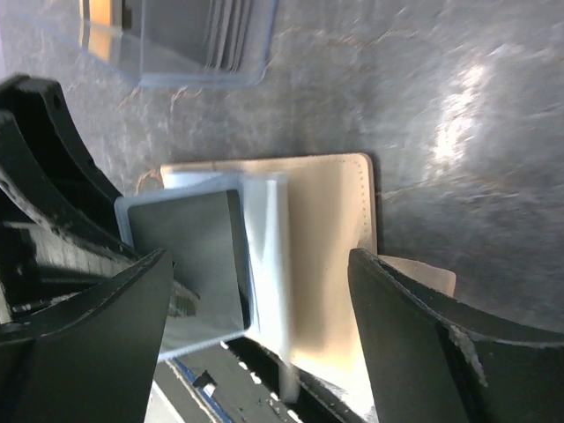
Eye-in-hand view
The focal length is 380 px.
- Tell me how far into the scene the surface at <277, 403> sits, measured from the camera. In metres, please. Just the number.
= 0.223
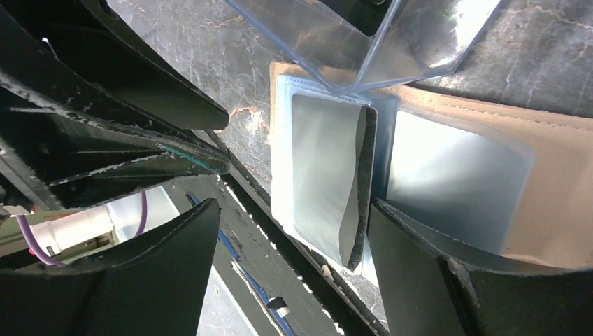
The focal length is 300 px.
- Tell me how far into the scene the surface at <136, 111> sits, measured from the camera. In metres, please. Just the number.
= 0.125
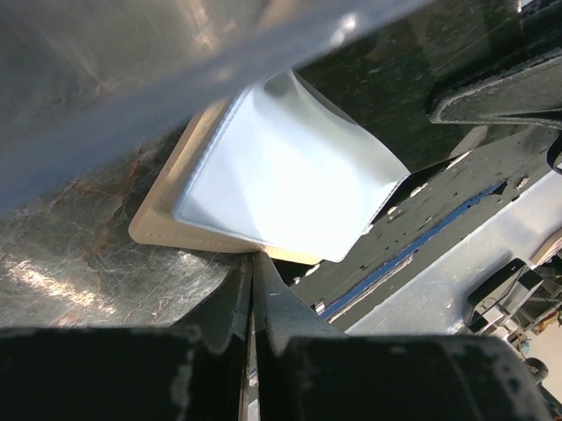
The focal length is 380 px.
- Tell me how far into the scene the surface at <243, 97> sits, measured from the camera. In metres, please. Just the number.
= 0.091
